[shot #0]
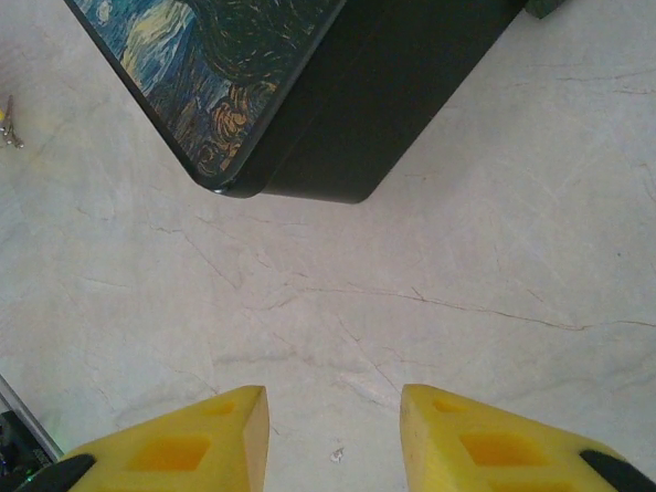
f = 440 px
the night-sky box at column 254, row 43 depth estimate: 123 mm.
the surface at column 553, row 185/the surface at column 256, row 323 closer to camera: The surface at column 553, row 185.
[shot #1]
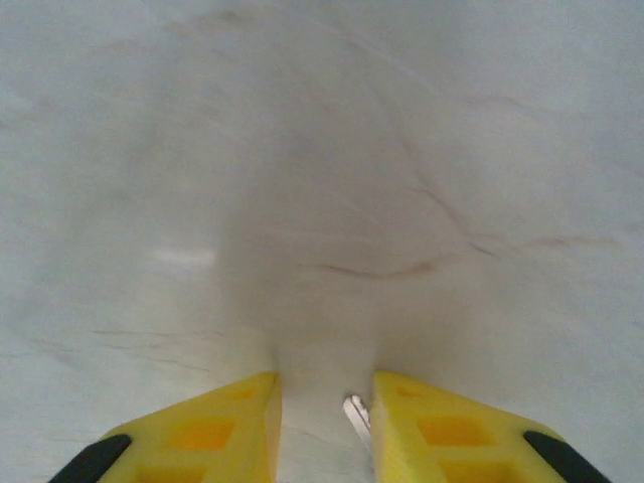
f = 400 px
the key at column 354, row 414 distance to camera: 98 mm.
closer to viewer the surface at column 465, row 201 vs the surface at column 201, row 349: The surface at column 465, row 201.
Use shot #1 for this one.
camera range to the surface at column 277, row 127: 66 mm.
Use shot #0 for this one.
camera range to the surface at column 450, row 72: 161 mm.
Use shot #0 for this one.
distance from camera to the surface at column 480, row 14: 145 mm.
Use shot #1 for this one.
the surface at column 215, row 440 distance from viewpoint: 72 mm.
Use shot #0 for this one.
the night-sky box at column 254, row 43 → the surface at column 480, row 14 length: 79 mm.
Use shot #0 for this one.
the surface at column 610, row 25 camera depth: 147 mm.
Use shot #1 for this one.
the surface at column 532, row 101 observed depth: 61 mm.
